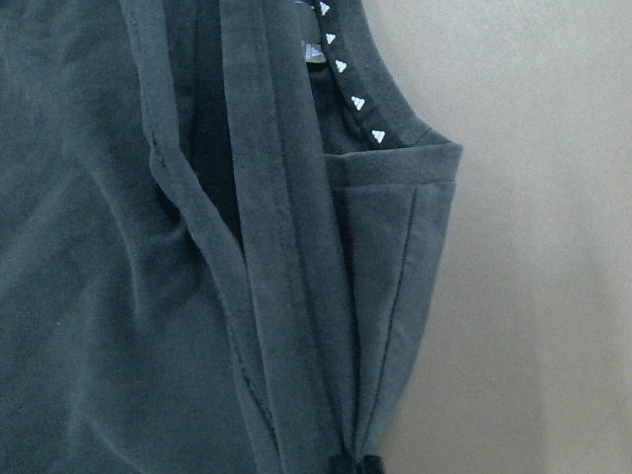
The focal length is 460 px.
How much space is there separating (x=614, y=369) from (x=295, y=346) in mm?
129

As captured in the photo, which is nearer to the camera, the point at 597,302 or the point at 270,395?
the point at 270,395

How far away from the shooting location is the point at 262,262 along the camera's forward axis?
6.70 inches

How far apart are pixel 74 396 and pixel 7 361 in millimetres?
40

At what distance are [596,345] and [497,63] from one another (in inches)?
5.06

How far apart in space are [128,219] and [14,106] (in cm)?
10.1

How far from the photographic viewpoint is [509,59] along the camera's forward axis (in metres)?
0.206

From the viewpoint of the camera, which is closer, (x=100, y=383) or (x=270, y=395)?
(x=270, y=395)

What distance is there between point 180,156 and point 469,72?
0.136m

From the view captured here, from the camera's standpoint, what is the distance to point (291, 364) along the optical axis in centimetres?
16.0

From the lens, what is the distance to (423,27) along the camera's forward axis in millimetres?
215

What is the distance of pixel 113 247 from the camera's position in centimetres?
21.7

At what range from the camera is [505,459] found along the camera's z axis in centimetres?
18.5

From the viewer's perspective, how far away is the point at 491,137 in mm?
203

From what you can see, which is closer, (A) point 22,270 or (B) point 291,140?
(B) point 291,140

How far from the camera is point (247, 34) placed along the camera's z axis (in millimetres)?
189

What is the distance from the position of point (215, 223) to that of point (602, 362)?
168 millimetres

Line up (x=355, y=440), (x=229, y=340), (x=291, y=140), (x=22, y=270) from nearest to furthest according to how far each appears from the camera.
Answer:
(x=355, y=440) → (x=291, y=140) → (x=229, y=340) → (x=22, y=270)

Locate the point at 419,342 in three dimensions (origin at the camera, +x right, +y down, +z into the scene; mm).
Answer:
(38, 40, 172)

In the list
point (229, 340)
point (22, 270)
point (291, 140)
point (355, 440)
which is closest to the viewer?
point (355, 440)

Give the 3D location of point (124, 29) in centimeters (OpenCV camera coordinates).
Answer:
(-9.9, -10.6, 23.5)

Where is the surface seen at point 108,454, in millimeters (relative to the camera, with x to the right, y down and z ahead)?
(-92, 97, 201)

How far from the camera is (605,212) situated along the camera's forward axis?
7.51 inches
